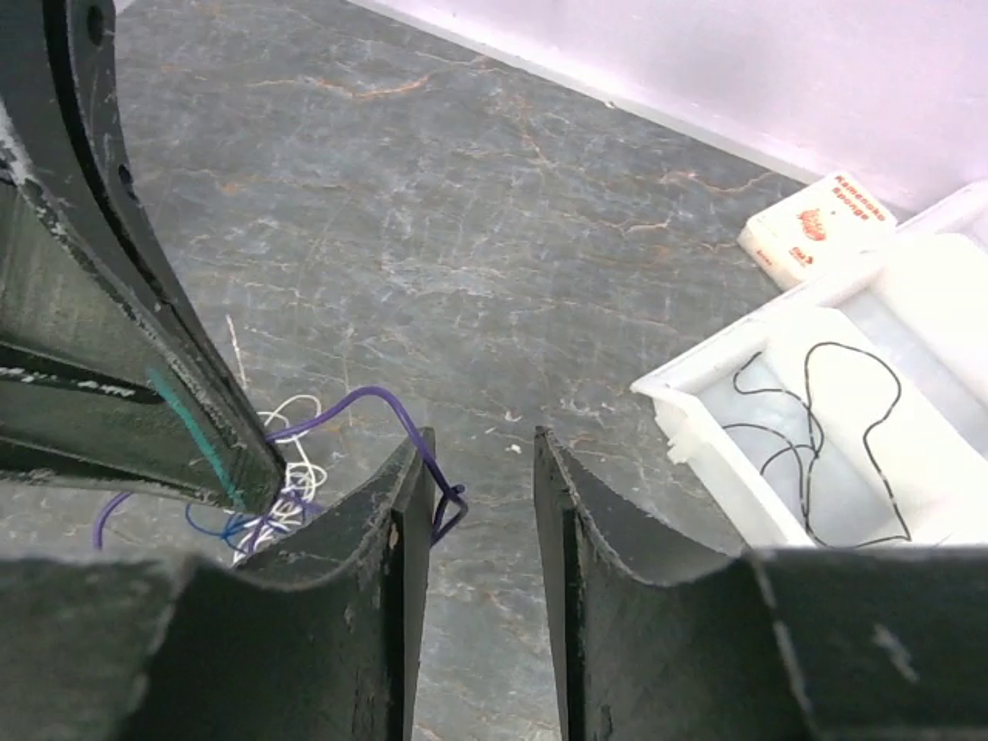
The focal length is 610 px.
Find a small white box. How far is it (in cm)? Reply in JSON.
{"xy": [825, 223], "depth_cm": 49.1}
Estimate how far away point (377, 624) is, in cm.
9.2
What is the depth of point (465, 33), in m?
0.62
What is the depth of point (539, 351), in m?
0.47
